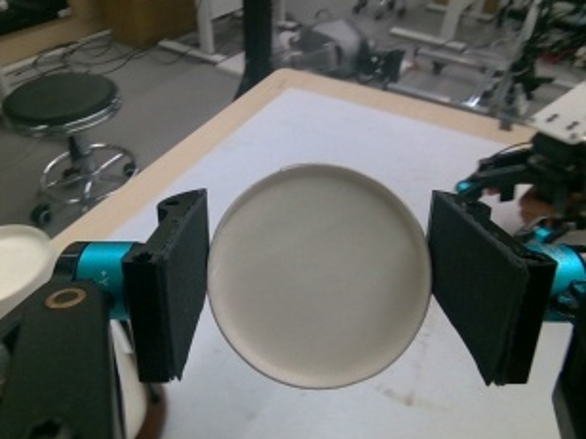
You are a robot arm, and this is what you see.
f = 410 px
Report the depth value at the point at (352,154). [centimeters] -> About 62.1 centimeters from the camera.
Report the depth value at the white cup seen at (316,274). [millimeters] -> Roughly 100 millimeters from the viewpoint.
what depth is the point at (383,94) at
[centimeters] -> I'd estimate 79.3 centimeters.
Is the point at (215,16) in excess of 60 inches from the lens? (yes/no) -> Yes.
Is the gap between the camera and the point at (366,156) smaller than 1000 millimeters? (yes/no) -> Yes.
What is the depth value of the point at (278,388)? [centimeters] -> Around 35.5 centimeters.
